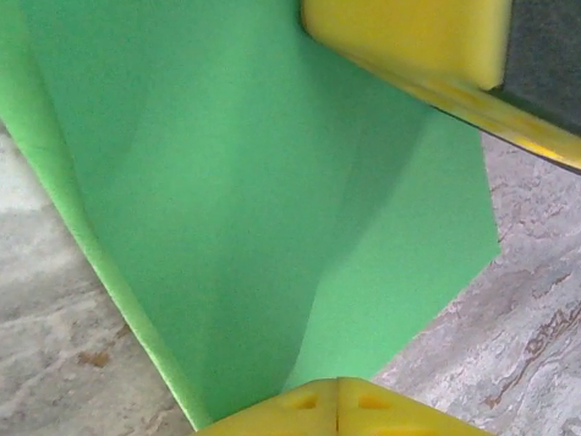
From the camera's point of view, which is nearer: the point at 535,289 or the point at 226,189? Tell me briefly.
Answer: The point at 226,189, it seems.
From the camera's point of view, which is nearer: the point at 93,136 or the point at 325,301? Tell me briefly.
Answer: The point at 93,136, it seems.
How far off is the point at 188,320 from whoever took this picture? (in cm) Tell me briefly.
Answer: It's about 8.3 cm away.
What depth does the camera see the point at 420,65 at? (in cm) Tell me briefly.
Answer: Its depth is about 6.7 cm.
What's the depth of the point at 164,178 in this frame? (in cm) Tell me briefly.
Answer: Depth: 7.7 cm.
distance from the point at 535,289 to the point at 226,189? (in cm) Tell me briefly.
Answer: Approximately 12.6 cm.
